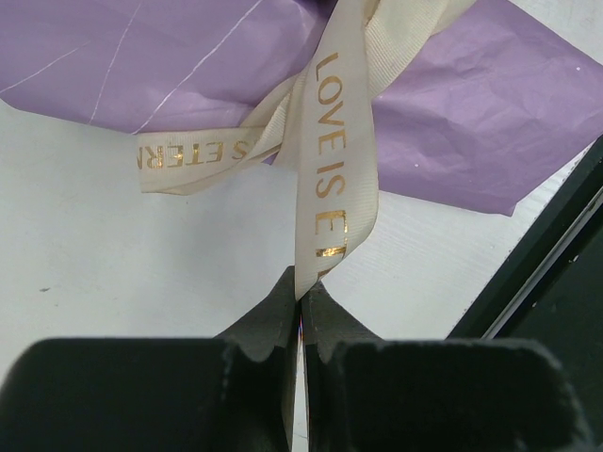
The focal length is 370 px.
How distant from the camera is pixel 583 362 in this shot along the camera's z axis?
0.887 feet

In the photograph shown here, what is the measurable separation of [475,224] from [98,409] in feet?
0.79

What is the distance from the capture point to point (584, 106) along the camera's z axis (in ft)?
0.55

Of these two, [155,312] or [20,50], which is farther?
[155,312]

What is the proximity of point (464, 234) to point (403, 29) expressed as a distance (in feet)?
0.47

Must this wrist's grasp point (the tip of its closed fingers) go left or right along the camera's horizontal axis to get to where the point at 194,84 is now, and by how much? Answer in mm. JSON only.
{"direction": "left", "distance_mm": 41}

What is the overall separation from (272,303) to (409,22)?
0.369 feet

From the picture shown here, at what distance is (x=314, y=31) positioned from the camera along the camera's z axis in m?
0.14

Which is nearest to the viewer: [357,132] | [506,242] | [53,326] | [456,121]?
[357,132]

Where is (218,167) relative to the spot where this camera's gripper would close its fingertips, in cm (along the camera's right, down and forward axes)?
(-3.5, -4.5, 0.7)

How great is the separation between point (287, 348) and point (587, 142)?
18.9 cm

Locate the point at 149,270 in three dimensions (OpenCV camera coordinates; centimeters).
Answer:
(-10.3, 2.6, 24.5)

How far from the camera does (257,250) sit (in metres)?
0.24

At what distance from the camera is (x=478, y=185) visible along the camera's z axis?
0.613 ft

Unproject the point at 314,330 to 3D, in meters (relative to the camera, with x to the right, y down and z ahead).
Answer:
(0.002, 0.022, 0.082)

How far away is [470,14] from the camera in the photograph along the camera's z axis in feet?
0.50

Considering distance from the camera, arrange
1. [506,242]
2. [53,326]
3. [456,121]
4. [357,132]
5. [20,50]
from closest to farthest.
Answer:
1. [357,132]
2. [20,50]
3. [456,121]
4. [506,242]
5. [53,326]

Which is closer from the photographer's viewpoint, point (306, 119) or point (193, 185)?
point (306, 119)

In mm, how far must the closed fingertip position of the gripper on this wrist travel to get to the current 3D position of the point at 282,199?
87

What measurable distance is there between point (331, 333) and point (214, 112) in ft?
0.36

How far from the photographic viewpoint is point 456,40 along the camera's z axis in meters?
0.15

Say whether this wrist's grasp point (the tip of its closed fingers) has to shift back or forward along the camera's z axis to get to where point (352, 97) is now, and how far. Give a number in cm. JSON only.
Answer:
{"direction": "back", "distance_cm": 3.8}

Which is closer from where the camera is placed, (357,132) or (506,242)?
(357,132)

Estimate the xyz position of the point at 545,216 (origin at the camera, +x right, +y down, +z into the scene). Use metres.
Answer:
(0.153, -0.010, 0.232)

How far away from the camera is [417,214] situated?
0.757ft

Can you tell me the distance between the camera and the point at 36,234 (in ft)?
0.77

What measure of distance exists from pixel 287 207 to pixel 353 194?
0.410ft
